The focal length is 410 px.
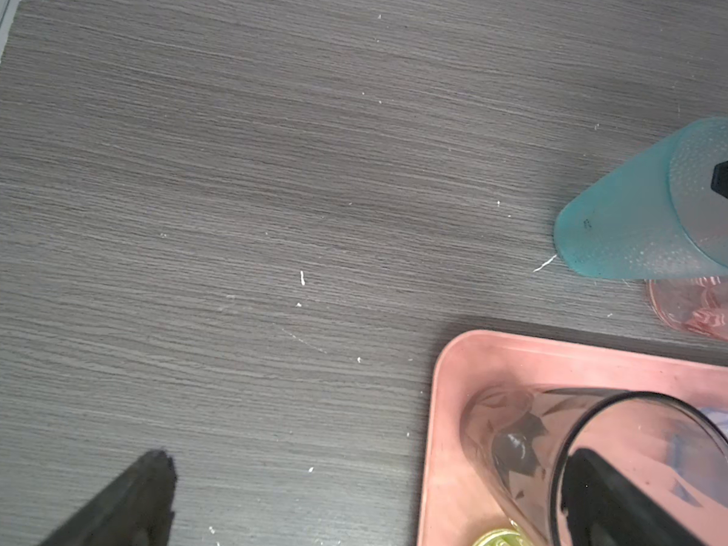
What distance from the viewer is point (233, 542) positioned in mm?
269

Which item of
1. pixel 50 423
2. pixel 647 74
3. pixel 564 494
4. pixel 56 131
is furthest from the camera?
pixel 647 74

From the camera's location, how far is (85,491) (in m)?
0.264

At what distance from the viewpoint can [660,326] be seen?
0.319 m

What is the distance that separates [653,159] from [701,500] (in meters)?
0.151

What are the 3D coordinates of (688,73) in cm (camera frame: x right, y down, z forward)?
(29.4, -17.0, 35.5)

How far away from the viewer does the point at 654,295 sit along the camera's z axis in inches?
12.49

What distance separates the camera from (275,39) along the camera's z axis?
0.316 m

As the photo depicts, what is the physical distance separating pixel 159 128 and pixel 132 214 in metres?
0.064

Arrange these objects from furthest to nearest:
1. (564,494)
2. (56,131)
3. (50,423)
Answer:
(56,131) → (50,423) → (564,494)

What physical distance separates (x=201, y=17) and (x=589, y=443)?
385 mm

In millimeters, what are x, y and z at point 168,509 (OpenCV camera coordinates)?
(-46, 52, 101)

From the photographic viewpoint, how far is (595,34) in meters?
0.350

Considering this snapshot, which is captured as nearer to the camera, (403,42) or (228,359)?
(228,359)

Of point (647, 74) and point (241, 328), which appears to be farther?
point (647, 74)

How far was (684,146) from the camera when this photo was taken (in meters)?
0.208

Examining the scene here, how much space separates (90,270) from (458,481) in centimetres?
28.5

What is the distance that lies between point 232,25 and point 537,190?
0.901 feet

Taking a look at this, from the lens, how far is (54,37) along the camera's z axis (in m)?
0.299

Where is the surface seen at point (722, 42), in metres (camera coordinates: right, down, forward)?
(0.335, -0.202, 0.364)

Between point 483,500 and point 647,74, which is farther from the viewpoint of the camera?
point 647,74

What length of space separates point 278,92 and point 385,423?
0.802 feet

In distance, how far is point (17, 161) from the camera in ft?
0.935
